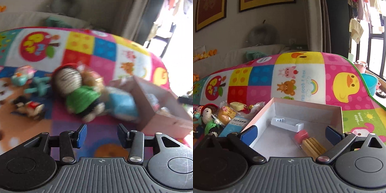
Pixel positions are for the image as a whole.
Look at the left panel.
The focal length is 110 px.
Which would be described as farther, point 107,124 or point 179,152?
point 107,124

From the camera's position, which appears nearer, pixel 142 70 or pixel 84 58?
pixel 84 58

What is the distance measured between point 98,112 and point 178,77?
255.4 centimetres

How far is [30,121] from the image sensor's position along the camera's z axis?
17.6 centimetres

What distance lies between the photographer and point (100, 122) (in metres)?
0.236

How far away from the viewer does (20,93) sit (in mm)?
219

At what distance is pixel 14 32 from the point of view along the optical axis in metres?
0.311

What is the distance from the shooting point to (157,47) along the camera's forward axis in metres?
2.553

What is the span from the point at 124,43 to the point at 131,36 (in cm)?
38.5

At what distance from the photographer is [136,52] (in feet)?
1.585

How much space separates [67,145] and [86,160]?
0.022 m

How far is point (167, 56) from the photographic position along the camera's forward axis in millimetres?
2277

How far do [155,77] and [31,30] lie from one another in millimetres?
603

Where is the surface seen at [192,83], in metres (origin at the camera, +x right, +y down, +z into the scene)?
(1.877, -0.262, 1.669)

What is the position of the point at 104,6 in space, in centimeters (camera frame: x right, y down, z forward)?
(7.2, -97.7, 96.0)

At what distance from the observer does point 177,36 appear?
6.363 feet

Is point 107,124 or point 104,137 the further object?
point 107,124
